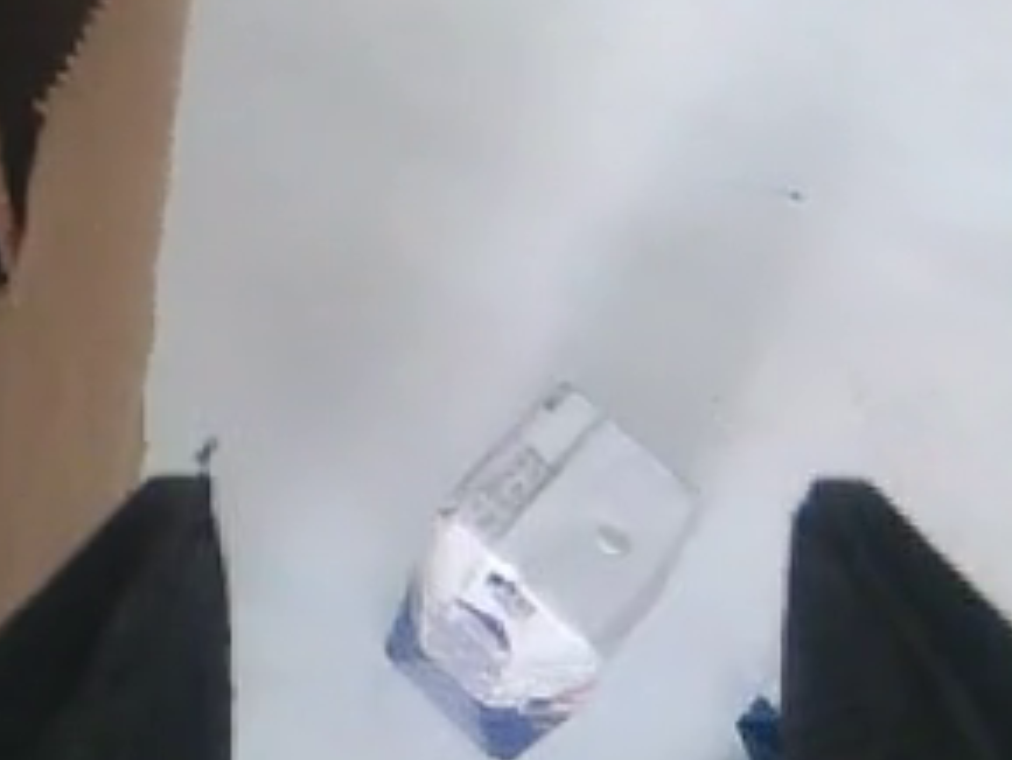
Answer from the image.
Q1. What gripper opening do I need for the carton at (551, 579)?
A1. 4.5 cm

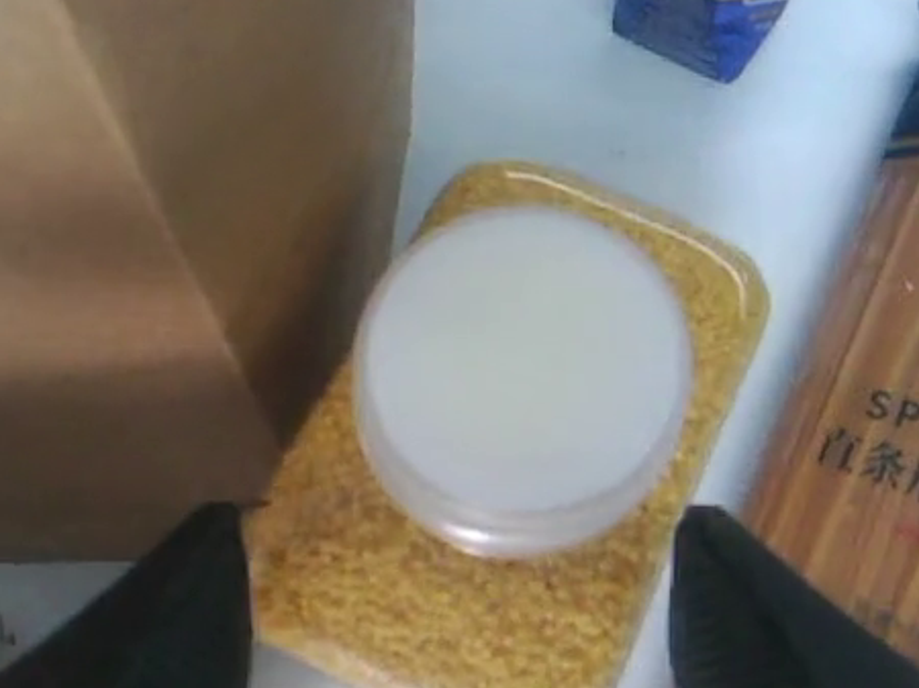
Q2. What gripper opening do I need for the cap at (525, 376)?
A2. 3.9 cm

